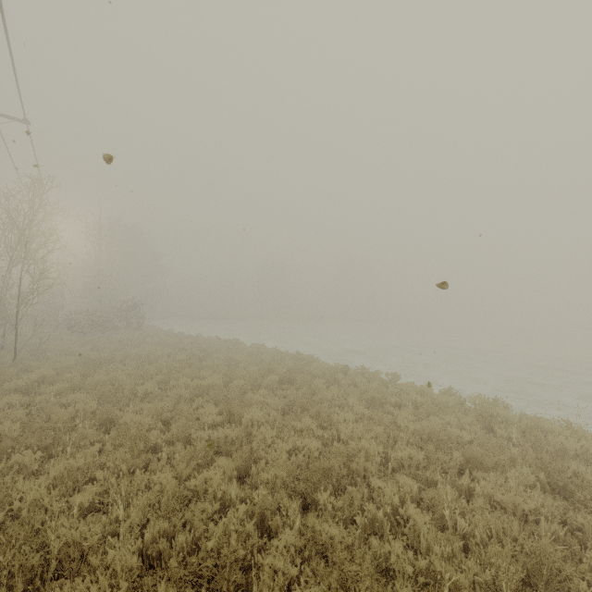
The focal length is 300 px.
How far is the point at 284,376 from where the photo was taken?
11.6 meters

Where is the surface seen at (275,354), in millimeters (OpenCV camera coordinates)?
(-1165, 3287, 16562)

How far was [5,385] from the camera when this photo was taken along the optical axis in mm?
9492

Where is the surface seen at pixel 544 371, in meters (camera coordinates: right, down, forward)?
(13.74, 4.17, 16.38)

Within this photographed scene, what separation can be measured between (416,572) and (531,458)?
138 inches

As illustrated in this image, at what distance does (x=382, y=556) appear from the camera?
368cm

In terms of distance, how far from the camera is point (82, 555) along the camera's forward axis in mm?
3549

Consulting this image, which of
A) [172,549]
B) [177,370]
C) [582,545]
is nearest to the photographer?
[172,549]

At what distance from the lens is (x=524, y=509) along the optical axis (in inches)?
168

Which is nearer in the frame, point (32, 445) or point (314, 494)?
point (314, 494)

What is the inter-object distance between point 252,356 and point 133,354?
631 centimetres

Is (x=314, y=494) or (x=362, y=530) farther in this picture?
(x=314, y=494)

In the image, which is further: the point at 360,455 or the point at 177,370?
the point at 177,370

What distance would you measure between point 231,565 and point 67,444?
4.75 metres

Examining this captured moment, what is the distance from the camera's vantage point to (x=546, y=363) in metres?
18.6

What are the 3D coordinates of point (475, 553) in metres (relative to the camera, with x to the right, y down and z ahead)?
(2.19, 3.14, 3.61)

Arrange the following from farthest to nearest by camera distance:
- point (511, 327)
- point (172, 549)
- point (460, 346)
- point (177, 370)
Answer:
point (511, 327)
point (460, 346)
point (177, 370)
point (172, 549)

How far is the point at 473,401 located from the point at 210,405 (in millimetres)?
7711

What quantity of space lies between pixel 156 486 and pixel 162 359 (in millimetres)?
10539

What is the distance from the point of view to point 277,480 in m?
4.82

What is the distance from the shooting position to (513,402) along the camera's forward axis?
10859 mm

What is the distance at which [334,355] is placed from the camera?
20.1m
